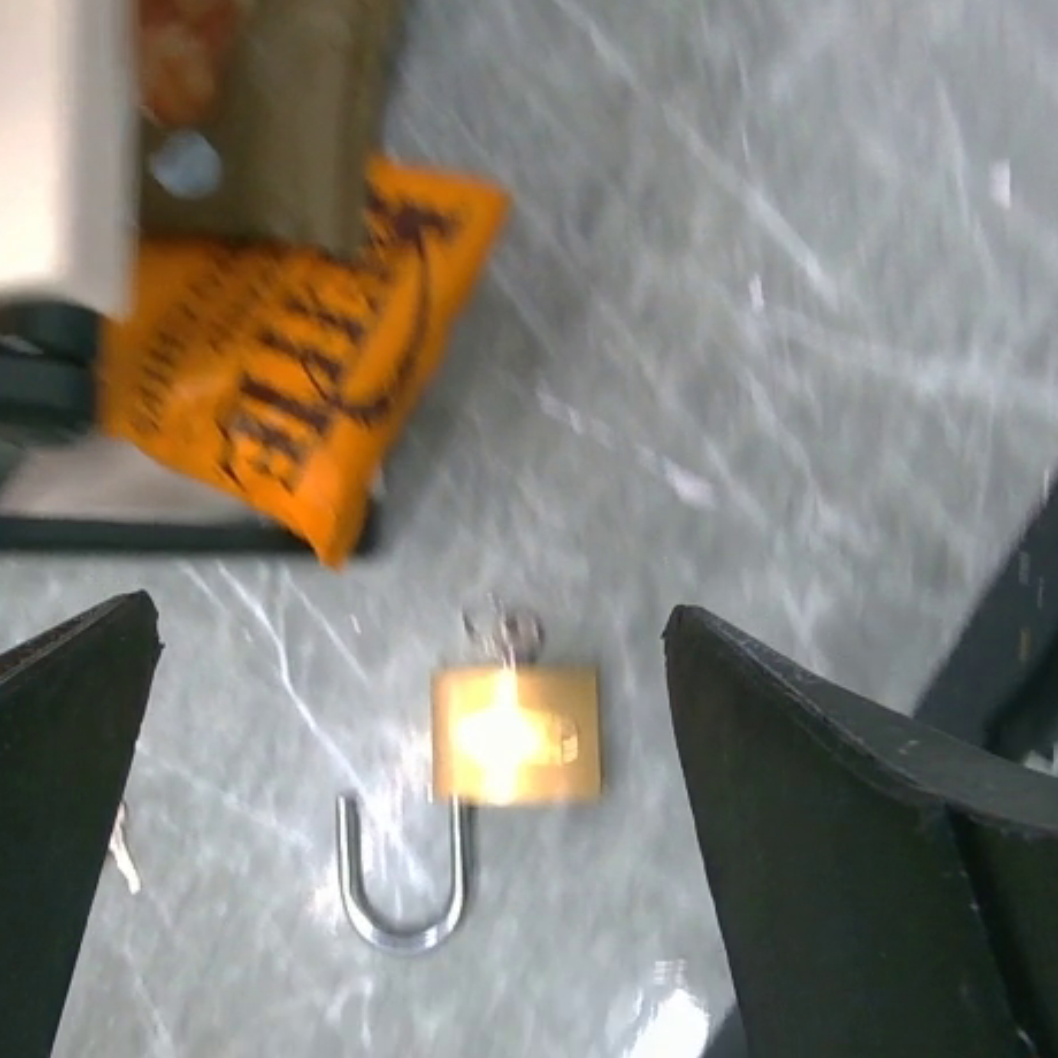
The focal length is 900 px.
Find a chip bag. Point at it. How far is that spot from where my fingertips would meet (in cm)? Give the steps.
Where the fingertips would meet: at (409, 623), depth ≈ 14.9 cm
Chip bag: at (267, 371), depth ≈ 34.4 cm
Forward = object depth - fingertip depth = 34.4 - 14.9 = 19.5 cm
Right of the fingertips ≈ -6.2 cm
Down from the fingertips ≈ -7.3 cm
Distance = sqrt(forward^2 + right^2 + down^2) = sqrt(19.5^2 + (-6.2)^2 + (-7.3)^2) = 21.7 cm
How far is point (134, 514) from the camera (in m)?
0.398
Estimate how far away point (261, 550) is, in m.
0.350
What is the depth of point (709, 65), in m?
0.401
